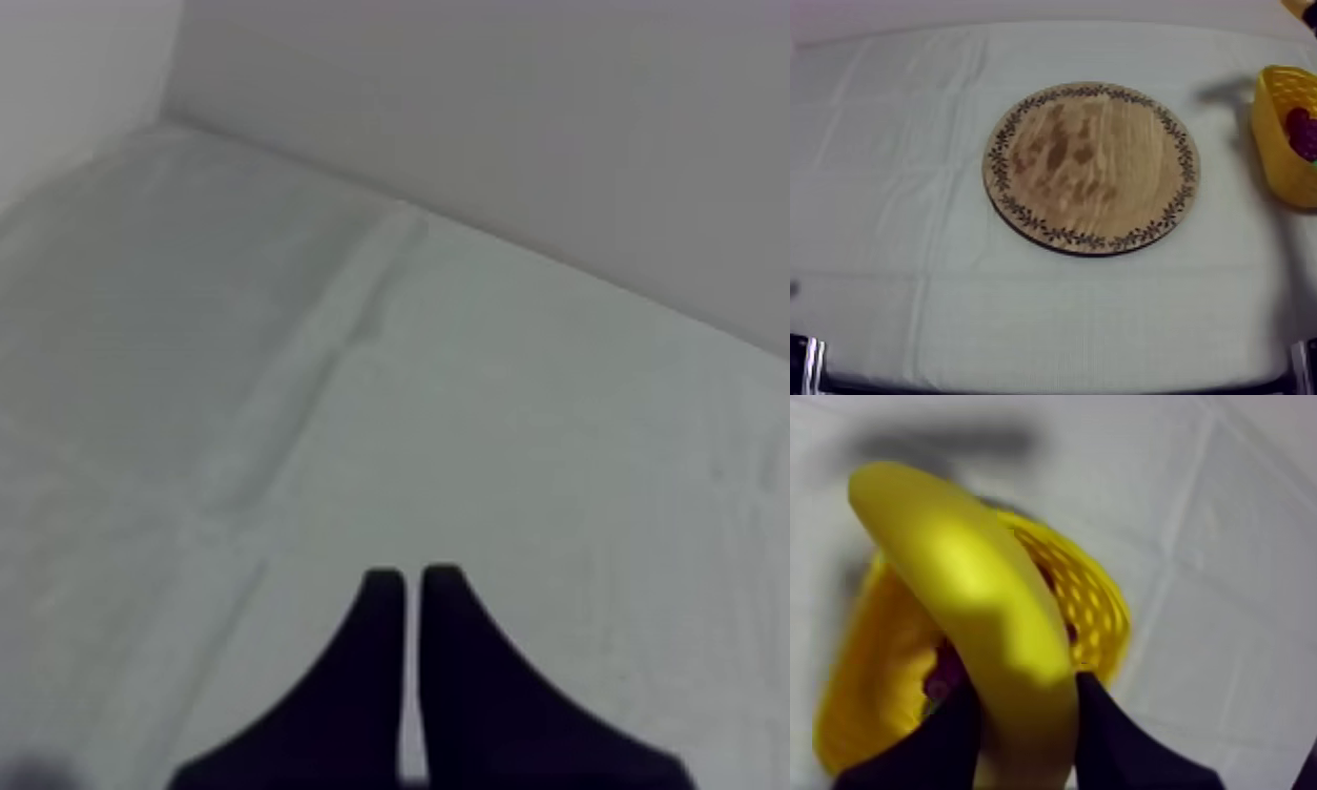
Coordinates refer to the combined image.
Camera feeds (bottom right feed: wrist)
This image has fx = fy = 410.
**Question:** Which of the two, the banana located at column 983, row 616 or the surface at column 1134, row 547, is further from the camera?
A: the banana located at column 983, row 616
B: the surface at column 1134, row 547
**Answer:** B: the surface at column 1134, row 547

**Question:** how far away is the surface at column 1056, row 462 from the camera in this shot
A: 61.4 cm
B: 35.3 cm
**Answer:** B: 35.3 cm

**Question:** What's the camera's distance to the surface at column 979, row 603?
A: 1.2 cm
B: 4.8 cm
C: 2.4 cm
D: 9.6 cm
**Answer:** D: 9.6 cm

**Question:** From the camera, how far is the surface at column 1135, row 685?
A: 41.6 cm
B: 86.5 cm
**Answer:** A: 41.6 cm

**Question:** Could you estimate how far the surface at column 851, row 759 is from the camera?
A: 24.4 cm
B: 99.1 cm
C: 49.2 cm
**Answer:** A: 24.4 cm

**Question:** Does the surface at column 1150, row 501 lie beyond 16 cm of the camera?
A: Yes
B: No
**Answer:** A: Yes

